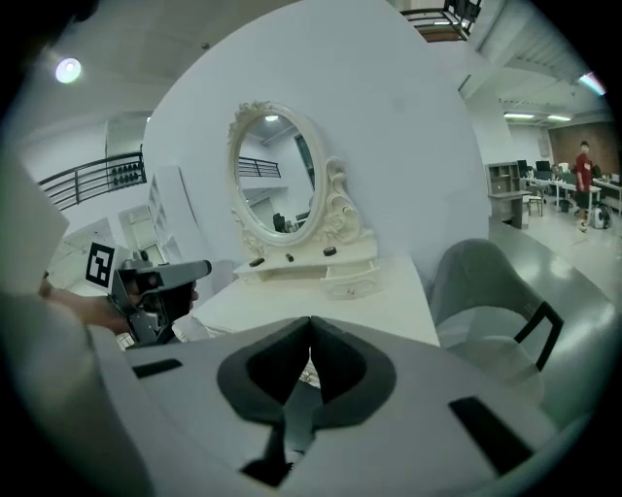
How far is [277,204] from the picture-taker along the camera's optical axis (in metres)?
0.679

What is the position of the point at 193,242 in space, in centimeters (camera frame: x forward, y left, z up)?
(114.5, 107.7, 3.5)

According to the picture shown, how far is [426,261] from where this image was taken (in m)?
0.477

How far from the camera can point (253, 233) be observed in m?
0.755

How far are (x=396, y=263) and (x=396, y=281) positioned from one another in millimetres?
108

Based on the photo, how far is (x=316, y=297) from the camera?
47.4cm

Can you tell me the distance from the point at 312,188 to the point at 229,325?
61.3 cm

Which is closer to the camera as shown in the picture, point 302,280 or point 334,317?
point 334,317

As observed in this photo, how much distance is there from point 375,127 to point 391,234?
0.382 meters

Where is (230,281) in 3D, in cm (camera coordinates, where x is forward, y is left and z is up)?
(94.3, 56.1, -25.4)

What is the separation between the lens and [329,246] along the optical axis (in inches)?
23.46

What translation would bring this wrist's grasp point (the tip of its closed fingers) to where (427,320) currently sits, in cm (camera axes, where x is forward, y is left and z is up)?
(13.4, -25.2, -10.5)

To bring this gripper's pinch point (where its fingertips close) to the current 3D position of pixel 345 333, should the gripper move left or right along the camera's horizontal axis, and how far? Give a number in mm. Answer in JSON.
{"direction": "right", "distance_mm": 28}

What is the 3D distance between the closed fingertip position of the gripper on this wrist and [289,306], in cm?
40.5

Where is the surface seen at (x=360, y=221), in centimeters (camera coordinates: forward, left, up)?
(52.0, -18.2, 8.9)

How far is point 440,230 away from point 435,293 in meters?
0.229

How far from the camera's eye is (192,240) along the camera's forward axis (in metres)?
1.140

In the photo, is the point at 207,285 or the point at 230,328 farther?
the point at 207,285

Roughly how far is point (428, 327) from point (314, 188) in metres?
0.566

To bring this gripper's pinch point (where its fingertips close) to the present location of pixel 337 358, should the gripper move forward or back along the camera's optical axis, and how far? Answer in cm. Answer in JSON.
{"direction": "back", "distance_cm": 3.5}

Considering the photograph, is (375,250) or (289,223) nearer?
(375,250)

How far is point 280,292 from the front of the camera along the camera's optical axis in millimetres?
585

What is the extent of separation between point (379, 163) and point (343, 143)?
14.6cm

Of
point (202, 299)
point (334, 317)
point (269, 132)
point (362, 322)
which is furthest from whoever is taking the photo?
point (202, 299)

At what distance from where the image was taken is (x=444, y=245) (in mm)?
432

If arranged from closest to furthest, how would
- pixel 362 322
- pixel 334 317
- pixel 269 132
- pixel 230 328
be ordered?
1. pixel 362 322
2. pixel 334 317
3. pixel 230 328
4. pixel 269 132

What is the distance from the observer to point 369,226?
1.728ft
